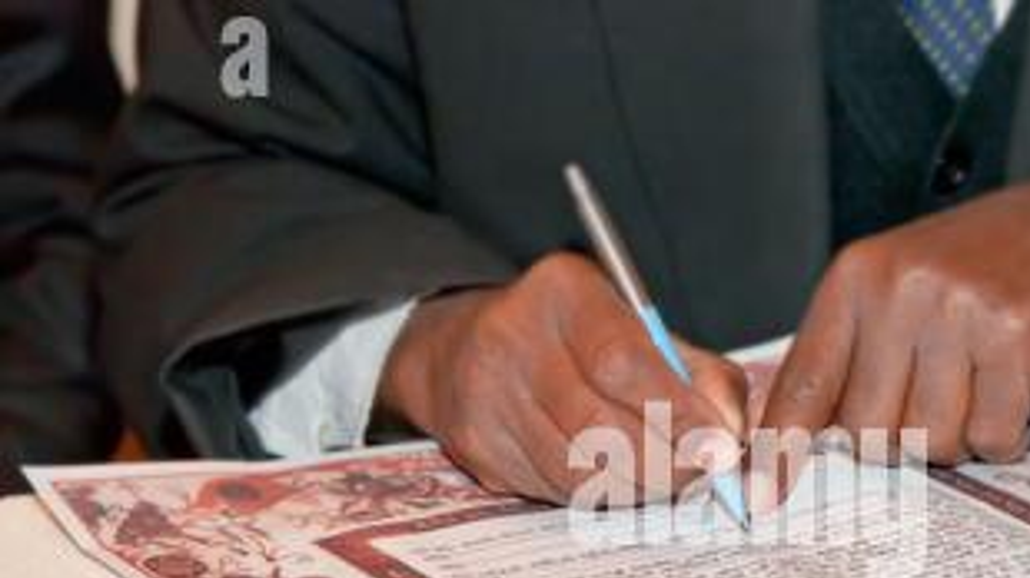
* **the white shirt cuff at (330, 386) range from camera (millimeters):** 1059
* **the pen at (646, 310) range from camera (millimeters):** 944
* **front-most of point (500, 423), point (506, 104):** point (500, 423)
* **farther from lens, point (573, 34) or point (446, 539):** point (573, 34)
* **3D distance between the white shirt cuff at (330, 386) and the pen at (646, 310) (millimeters):** 164
